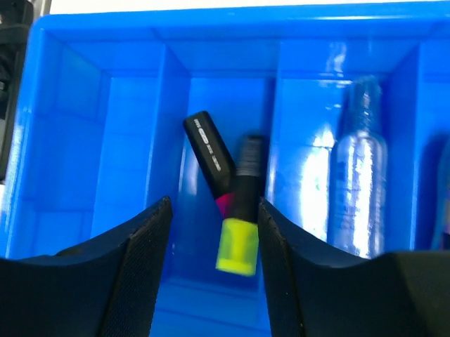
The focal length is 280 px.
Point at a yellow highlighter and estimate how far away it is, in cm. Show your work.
Position in the image: (238, 247)
Edge pixels: (235, 273), (256, 136)
Size in pixels = √((256 − 235)² + (273 − 136)²) = 139 px
True size ≈ 10.3 cm
Depth = focal length × true size / size in pixels = 280 × 10.3 / 139 = 20.7 cm
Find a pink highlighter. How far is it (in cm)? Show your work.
Position in the image: (214, 159)
Edge pixels: (194, 114), (232, 199)
Size in pixels = √((232 − 194)² + (199 − 114)²) = 93 px
True size ≈ 7.8 cm
Depth = focal length × true size / size in pixels = 280 × 7.8 / 93 = 23.5 cm
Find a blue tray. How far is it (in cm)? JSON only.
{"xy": [113, 81], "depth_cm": 26.6}
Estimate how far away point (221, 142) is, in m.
0.224
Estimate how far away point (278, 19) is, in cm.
15.5
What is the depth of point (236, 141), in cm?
23.5
